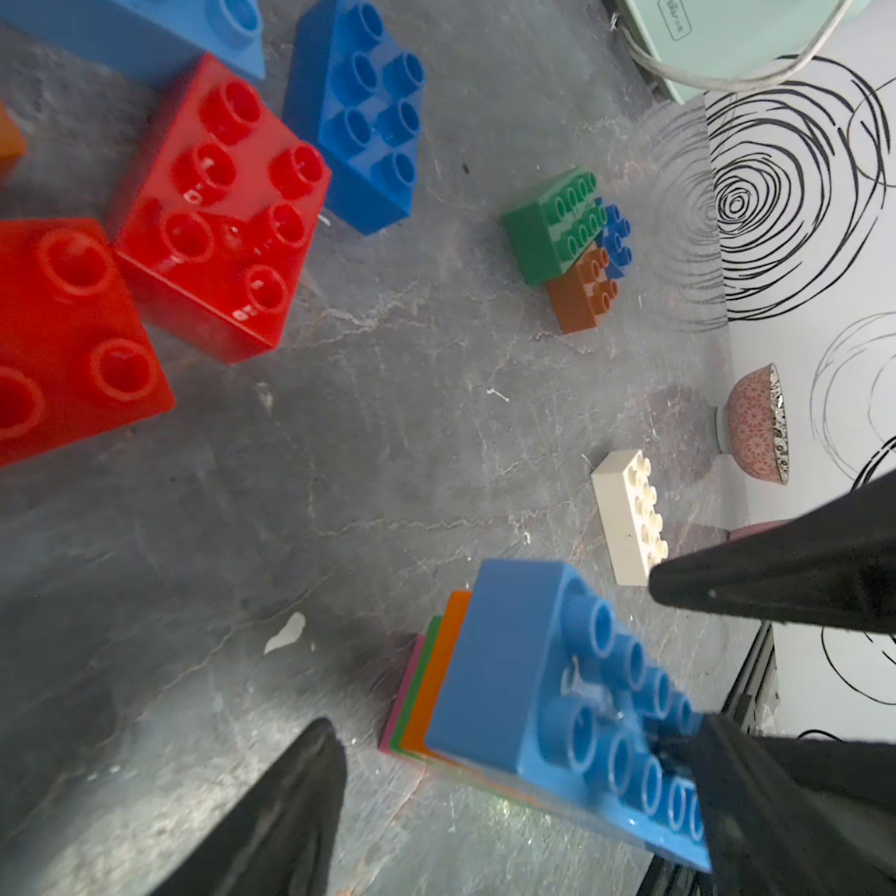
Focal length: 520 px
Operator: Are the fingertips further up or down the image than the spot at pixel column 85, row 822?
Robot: up
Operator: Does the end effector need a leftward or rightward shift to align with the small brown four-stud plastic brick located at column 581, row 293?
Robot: right
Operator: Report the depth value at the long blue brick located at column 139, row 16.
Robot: about 95 mm
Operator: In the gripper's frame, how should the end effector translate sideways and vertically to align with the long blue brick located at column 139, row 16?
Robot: left by 68 mm and up by 109 mm
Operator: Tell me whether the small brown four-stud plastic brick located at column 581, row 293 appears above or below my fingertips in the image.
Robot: above
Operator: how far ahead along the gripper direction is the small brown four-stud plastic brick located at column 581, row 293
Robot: about 193 mm
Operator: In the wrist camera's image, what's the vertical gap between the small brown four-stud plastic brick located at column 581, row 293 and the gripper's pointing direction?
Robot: up by 30 mm
